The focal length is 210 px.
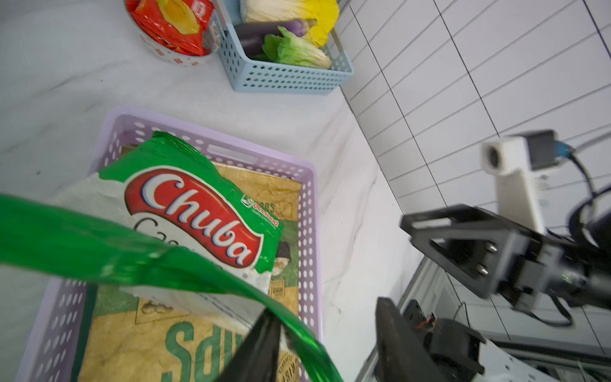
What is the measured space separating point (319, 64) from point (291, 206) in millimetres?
296

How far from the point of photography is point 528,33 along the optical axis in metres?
0.413

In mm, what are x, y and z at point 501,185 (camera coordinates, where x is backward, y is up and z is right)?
(-207, 5, 183)

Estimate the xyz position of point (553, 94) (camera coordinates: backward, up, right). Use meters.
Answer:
(-0.410, 0.175, 0.463)

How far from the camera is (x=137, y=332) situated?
196 mm

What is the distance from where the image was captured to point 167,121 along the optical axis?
0.240 metres

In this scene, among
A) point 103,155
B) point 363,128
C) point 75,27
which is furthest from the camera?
point 363,128

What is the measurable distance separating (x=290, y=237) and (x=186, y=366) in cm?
17.4

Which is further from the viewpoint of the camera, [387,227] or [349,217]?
[387,227]

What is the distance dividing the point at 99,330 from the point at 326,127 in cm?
48.1

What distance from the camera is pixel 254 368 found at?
0.062 metres

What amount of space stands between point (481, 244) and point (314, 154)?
0.338 metres

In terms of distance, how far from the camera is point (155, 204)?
0.199 m

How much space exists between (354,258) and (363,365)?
18.5 cm

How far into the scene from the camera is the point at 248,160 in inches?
12.55

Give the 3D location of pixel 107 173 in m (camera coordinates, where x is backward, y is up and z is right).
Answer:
(-0.184, 0.014, -0.177)

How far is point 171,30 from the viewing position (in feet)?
0.942

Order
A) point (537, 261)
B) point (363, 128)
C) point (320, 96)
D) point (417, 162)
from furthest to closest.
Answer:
1. point (363, 128)
2. point (417, 162)
3. point (320, 96)
4. point (537, 261)

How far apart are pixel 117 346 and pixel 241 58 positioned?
35.6 cm

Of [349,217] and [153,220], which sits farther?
[349,217]

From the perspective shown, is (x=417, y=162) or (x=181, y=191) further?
(x=417, y=162)

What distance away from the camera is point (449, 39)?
0.488 m

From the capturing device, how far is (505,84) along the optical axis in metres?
0.450
